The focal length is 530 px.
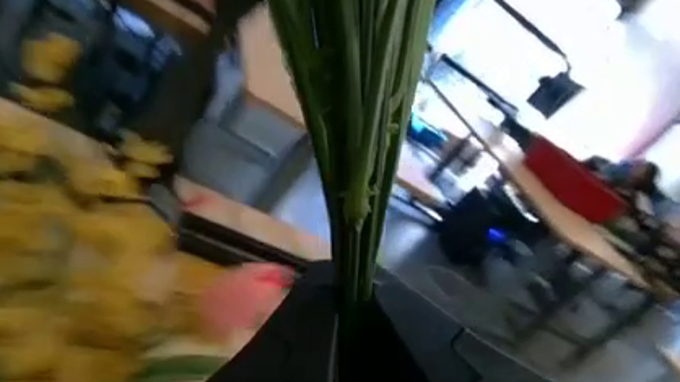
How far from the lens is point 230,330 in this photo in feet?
0.839

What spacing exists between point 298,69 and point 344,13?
12 millimetres

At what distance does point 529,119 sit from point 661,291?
5.300 feet

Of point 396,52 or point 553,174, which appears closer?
point 396,52

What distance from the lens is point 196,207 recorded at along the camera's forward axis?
2.687ft

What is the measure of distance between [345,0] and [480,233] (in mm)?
3670

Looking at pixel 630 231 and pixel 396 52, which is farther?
pixel 630 231

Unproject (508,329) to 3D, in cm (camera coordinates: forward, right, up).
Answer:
(341.4, 106.2, -87.9)

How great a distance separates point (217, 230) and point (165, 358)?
1.791 ft

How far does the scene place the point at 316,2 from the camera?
0.280 feet

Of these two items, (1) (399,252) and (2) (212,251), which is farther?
(1) (399,252)

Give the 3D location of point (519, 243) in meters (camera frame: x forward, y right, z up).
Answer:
(3.525, 1.165, -0.340)

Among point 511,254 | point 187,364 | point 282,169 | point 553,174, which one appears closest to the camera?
point 187,364

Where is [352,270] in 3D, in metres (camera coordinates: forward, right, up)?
(0.095, 0.002, -0.014)

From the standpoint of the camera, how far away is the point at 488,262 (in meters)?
3.712

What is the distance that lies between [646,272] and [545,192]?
778mm

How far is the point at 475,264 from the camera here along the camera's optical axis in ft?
12.230

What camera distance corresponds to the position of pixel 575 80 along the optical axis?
406.2cm

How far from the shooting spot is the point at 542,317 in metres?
3.360

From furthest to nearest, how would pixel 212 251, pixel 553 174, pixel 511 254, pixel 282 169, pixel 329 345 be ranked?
1. pixel 511 254
2. pixel 553 174
3. pixel 282 169
4. pixel 212 251
5. pixel 329 345

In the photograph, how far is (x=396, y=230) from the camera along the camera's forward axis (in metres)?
3.548

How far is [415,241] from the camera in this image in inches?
142.10

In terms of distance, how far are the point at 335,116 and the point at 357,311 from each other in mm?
35
